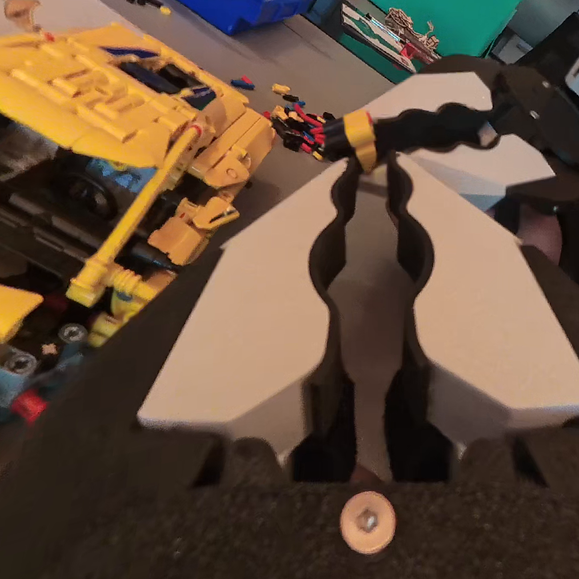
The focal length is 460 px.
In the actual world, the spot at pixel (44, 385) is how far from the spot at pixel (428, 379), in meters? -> 0.14 m
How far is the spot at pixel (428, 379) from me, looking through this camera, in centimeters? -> 7 cm
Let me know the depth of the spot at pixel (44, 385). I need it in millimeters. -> 170 mm
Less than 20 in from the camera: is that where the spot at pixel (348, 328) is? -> Yes
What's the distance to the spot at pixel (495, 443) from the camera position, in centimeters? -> 6 cm
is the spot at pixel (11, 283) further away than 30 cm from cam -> No
